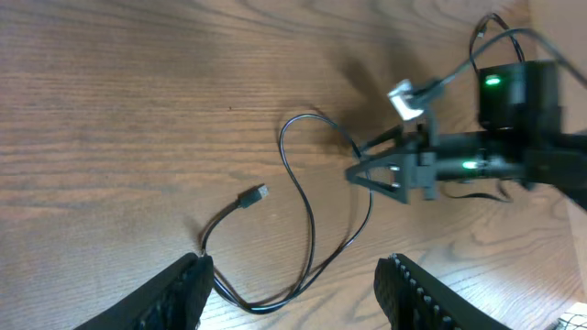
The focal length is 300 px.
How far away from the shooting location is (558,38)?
0.736m

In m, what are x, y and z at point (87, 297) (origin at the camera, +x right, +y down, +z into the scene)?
(-0.210, 0.133, 0.297)

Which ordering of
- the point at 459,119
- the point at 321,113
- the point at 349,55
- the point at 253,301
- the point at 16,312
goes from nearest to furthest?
the point at 16,312 < the point at 253,301 < the point at 321,113 < the point at 349,55 < the point at 459,119

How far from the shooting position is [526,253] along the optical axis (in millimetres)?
658

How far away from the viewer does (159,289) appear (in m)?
0.069

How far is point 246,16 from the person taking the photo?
1.323 feet

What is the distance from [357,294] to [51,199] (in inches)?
15.74

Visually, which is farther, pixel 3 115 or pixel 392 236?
pixel 392 236

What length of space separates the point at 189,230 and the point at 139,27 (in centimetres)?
24.1

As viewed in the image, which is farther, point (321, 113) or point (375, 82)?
point (375, 82)

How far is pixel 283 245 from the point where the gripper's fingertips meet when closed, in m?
0.311

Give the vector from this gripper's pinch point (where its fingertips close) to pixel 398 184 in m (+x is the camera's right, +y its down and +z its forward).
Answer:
(0.118, -0.012, 0.245)

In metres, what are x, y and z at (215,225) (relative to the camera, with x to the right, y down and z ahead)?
(-0.096, 0.072, 0.360)

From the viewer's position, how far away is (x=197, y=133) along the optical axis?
14.17 inches

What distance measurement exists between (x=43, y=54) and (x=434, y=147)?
425 mm

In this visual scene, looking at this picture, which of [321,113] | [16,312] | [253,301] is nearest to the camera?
[16,312]

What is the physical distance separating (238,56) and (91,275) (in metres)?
0.303

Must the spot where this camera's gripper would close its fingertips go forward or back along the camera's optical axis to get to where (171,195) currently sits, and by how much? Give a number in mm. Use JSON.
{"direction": "forward", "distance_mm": 246}

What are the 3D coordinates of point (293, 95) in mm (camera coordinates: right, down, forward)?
(-4, -99, 425)

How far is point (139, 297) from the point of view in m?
0.065

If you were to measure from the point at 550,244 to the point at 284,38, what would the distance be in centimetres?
78.3

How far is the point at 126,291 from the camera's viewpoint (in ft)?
1.022

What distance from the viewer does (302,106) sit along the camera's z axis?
43.1 centimetres

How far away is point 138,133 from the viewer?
0.330 m

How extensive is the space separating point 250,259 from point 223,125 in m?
0.173

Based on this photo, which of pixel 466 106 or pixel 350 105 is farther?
pixel 466 106

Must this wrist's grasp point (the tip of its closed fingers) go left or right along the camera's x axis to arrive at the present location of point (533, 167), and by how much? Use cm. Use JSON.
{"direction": "right", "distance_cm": 22.6}
